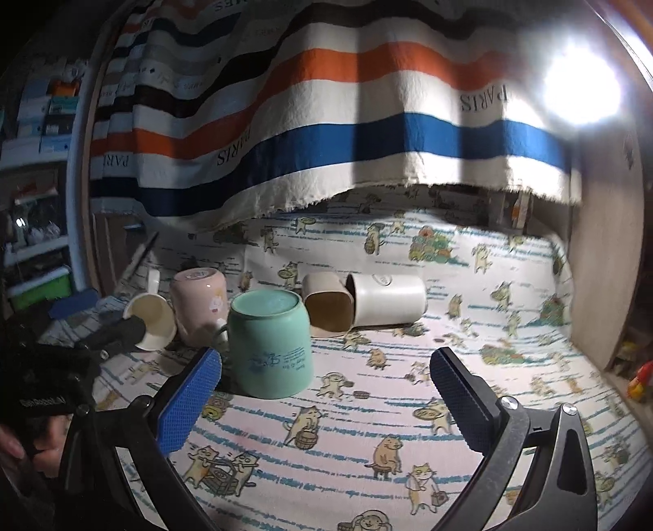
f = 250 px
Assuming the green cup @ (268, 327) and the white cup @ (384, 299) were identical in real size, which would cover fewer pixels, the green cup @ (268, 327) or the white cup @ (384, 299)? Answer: the white cup
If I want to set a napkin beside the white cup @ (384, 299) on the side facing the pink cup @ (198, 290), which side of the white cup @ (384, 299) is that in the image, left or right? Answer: left
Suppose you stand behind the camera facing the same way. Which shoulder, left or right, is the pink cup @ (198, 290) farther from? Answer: right
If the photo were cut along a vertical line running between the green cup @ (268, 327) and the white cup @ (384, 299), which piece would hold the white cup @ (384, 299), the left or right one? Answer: right
